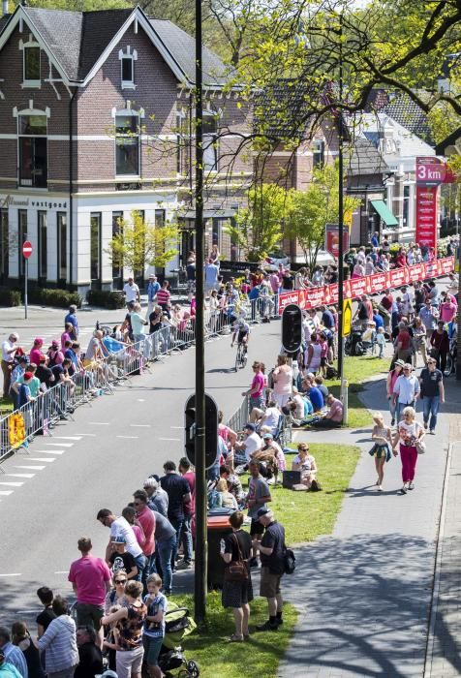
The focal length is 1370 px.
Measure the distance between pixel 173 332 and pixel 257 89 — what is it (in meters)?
16.5

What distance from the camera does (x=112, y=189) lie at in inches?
1975

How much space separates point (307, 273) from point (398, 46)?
28.5m

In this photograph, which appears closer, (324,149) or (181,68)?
(181,68)

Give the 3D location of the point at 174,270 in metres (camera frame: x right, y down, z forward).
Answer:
(-2.13, -2.61, 52.25)

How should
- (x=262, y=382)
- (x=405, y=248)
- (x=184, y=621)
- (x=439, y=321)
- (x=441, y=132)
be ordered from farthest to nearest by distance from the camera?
1. (x=405, y=248)
2. (x=441, y=132)
3. (x=439, y=321)
4. (x=262, y=382)
5. (x=184, y=621)

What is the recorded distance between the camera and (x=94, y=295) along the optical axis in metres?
47.8

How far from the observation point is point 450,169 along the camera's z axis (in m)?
41.1

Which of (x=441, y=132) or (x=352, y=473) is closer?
(x=352, y=473)

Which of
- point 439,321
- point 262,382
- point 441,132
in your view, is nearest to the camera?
point 262,382

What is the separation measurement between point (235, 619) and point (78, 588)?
5.98 feet

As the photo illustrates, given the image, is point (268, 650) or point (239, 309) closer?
point (268, 650)

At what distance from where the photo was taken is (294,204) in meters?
54.4

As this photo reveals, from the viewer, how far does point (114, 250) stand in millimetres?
48125

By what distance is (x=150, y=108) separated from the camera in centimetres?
5184

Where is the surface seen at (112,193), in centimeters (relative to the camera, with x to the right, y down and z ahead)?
(-430, -533, 4997)

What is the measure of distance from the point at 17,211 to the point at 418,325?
1961 cm

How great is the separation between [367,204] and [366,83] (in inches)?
1954

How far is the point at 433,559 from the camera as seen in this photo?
1886 cm

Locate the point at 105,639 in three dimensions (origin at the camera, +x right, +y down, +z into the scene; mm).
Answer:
(-1336, 3203, 14555)

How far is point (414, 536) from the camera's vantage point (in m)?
20.1

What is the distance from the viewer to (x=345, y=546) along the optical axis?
64.2 feet

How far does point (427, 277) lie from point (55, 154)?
16.0 meters
